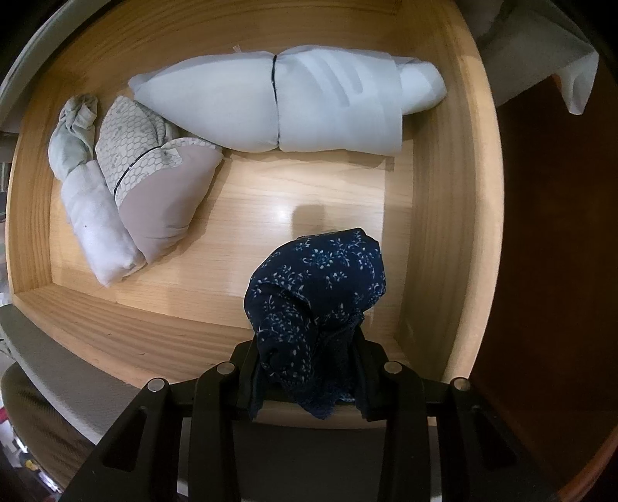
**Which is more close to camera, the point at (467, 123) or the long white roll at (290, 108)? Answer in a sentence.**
I'd say the point at (467, 123).

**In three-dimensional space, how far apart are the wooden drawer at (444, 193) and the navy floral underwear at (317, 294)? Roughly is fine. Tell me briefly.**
Close to 10 cm.

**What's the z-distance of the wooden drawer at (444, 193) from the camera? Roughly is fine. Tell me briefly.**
Looks like 12 cm.

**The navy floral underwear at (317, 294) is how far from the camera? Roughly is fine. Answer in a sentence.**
It's about 9 cm away.

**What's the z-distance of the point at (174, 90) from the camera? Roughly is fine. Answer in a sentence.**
I'd say 11 cm.

